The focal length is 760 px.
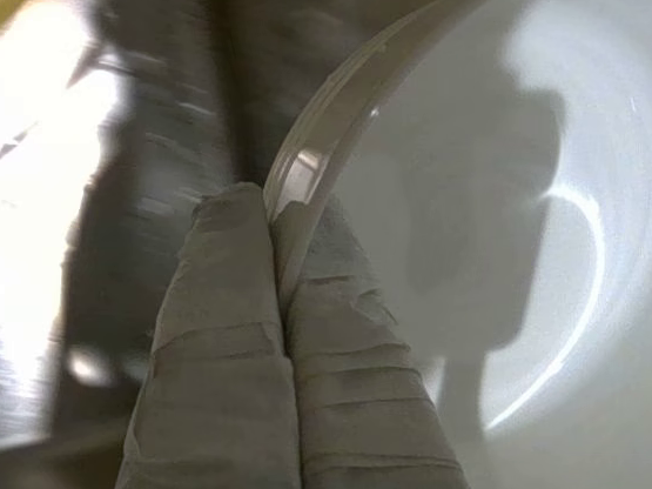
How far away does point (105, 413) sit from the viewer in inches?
15.28

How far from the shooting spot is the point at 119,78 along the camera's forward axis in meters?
0.35

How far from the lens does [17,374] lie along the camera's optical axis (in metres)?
0.37

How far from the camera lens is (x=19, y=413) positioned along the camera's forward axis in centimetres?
37.6

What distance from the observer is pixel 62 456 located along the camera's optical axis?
375 millimetres

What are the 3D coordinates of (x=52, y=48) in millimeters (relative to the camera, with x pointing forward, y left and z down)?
(341, 129, -93)

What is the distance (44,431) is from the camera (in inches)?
14.98

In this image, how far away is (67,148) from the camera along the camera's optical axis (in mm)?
355

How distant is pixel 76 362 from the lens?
37.9 cm

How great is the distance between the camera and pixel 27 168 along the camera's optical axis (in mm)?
352
